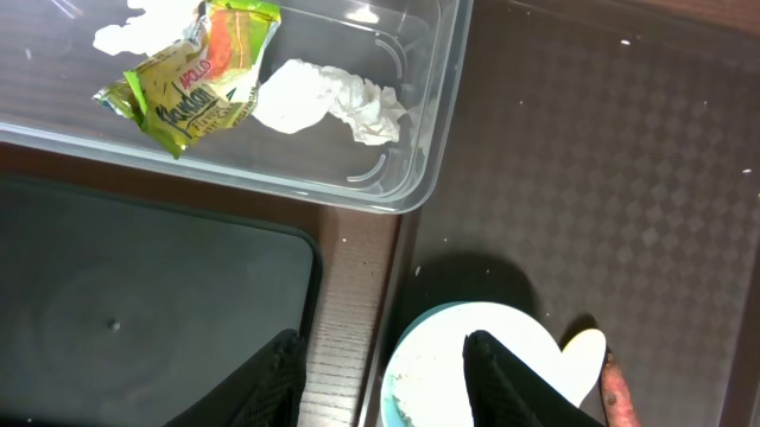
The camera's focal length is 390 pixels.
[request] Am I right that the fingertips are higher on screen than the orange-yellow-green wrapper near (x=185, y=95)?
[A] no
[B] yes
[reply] [A]
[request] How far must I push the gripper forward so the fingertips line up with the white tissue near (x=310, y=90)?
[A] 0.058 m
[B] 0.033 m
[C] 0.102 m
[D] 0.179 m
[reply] [D]
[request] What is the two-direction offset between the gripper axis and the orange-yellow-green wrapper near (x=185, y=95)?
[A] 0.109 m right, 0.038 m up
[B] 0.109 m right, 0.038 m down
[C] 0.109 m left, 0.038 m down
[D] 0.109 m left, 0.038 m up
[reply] [D]
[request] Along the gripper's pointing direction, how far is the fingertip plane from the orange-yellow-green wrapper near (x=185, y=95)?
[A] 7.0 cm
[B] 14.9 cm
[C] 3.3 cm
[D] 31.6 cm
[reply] [B]
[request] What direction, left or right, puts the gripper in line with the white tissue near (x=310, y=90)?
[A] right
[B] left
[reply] [B]
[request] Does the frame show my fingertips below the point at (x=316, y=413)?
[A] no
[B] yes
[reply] [A]
